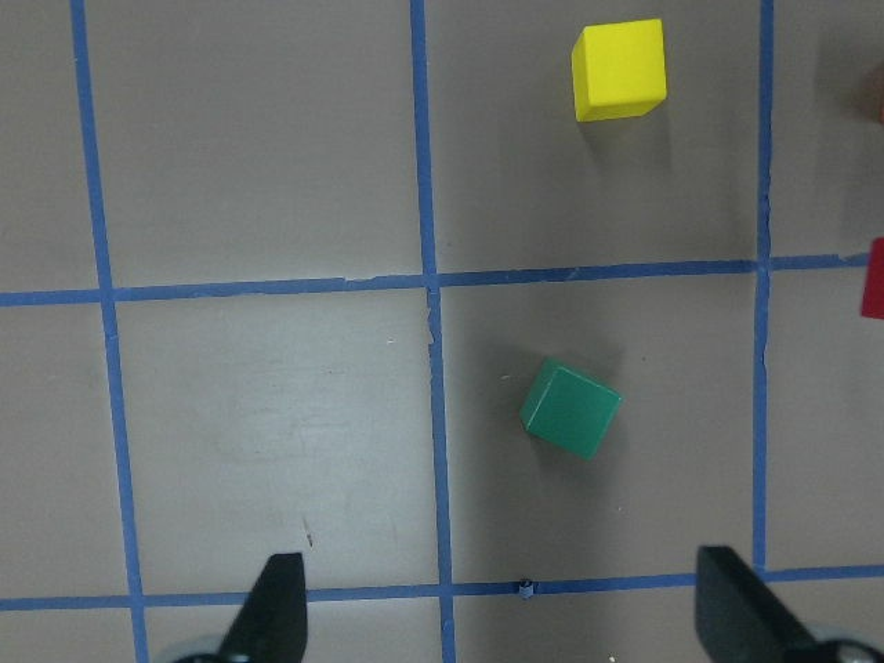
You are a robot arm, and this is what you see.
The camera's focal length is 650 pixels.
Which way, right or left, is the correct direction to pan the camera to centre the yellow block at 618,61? right
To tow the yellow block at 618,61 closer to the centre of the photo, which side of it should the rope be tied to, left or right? left
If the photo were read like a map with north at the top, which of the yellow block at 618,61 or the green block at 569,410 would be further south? the green block
